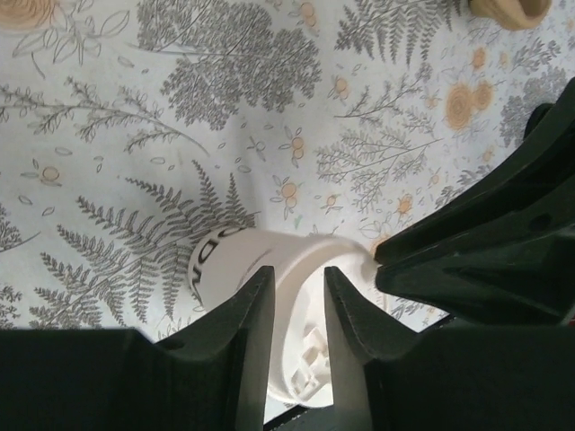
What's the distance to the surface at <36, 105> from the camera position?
213 mm.
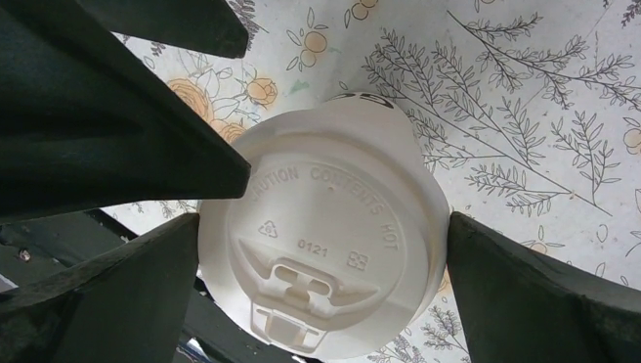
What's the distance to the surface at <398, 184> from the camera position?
125 mm.
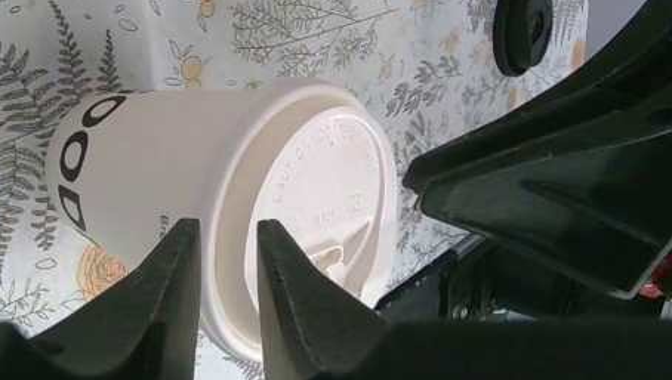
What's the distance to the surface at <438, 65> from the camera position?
488 mm.
